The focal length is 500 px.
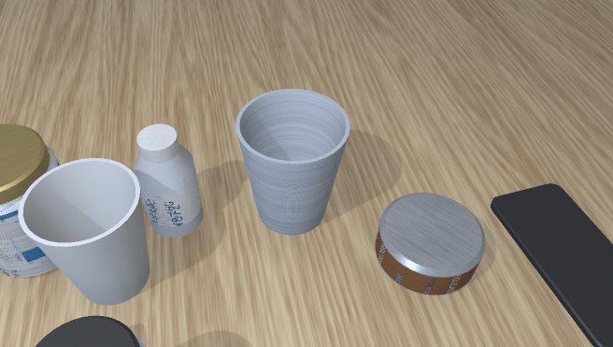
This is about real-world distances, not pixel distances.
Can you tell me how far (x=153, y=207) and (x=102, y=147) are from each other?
143 mm

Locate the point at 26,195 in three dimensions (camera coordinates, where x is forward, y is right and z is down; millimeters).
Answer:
(339, -190, 15)

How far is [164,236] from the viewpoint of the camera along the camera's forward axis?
0.435 metres

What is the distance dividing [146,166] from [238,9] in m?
0.394

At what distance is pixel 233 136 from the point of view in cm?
52.8

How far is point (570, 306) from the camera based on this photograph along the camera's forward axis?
0.394m

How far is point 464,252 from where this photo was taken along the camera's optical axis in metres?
0.392

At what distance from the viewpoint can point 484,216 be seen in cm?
46.3

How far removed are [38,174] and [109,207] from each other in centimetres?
5.8

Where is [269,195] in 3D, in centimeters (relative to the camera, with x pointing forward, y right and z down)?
(39.9, -2.9, 1.8)

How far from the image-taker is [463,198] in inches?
18.80

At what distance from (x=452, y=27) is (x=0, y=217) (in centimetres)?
58.3

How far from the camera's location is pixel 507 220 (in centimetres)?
45.1

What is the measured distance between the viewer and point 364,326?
0.384 meters

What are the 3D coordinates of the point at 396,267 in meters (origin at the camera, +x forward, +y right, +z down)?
(0.396, 0.071, 0.074)

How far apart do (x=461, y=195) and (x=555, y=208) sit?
0.083 metres

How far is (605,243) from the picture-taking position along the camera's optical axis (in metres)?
0.436
